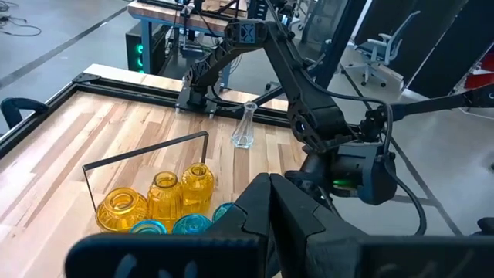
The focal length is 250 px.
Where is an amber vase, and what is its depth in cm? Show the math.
Position in the image: (165, 188)
Endpoints: (148, 201), (181, 201)
Size in pixels = 181 - 148 = 33 px
Physical size ~ 5.1 cm
Distance from the camera = focal length * physical size / size in pixels = 250 * 5.1 / 33 = 38.6 cm
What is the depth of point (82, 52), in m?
2.777
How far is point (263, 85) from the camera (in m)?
2.915
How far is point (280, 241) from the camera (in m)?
0.083
